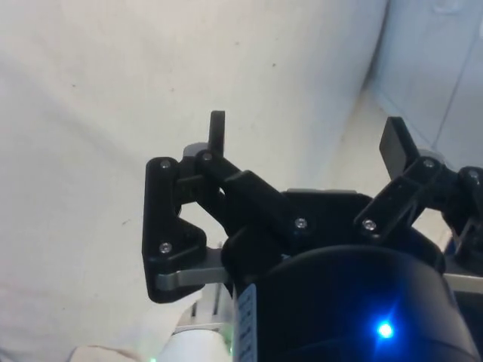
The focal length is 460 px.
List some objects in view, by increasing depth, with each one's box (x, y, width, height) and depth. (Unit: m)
- white cabinet: [436, 38, 47, 129]; 0.424 m
- white cabinet: [374, 0, 109, 164]; 0.474 m
- white cylindrical object: [157, 330, 74, 32]; 0.846 m

